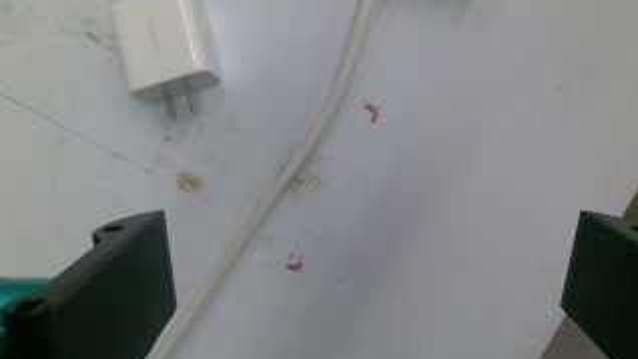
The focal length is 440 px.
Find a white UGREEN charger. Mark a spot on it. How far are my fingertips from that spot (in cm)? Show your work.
Where the fingertips would meet: at (366, 253), depth ≈ 11.4 cm
White UGREEN charger: at (171, 63), depth ≈ 22.7 cm
Ahead = object depth − fingertip depth = 22.7 − 11.4 = 11.3 cm
Right of the fingertips ≈ -9.2 cm
Down from the fingertips ≈ -9.2 cm
Total distance = √(ahead² + right² + down²) = √(11.3² + (-9.2)² + (-9.2)²) = 17.2 cm
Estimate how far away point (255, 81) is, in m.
0.251
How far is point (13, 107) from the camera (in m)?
0.267
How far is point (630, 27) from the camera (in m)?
0.229
